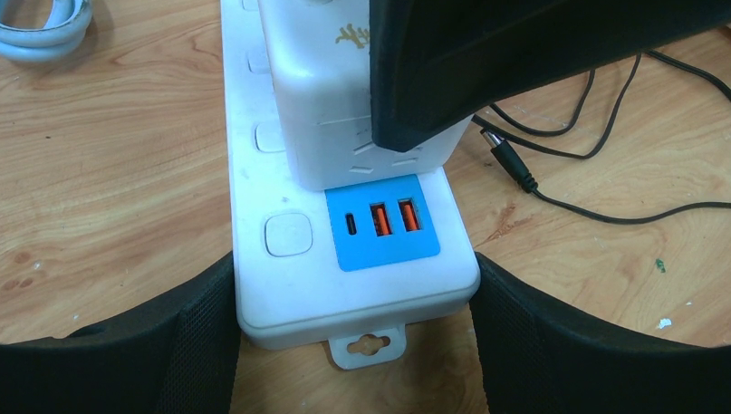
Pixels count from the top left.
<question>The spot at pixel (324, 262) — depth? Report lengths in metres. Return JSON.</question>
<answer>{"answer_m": 0.123}</answer>
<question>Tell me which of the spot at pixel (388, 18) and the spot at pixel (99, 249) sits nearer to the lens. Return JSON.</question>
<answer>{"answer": "spot at pixel (388, 18)"}</answer>
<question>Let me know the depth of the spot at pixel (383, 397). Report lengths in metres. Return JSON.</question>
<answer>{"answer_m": 0.132}</answer>
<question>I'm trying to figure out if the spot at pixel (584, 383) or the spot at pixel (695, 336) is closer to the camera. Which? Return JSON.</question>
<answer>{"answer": "spot at pixel (584, 383)"}</answer>
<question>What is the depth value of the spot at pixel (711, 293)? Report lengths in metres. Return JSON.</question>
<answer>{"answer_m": 0.158}</answer>
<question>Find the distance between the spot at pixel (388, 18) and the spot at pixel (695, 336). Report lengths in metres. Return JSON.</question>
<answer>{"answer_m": 0.172}</answer>
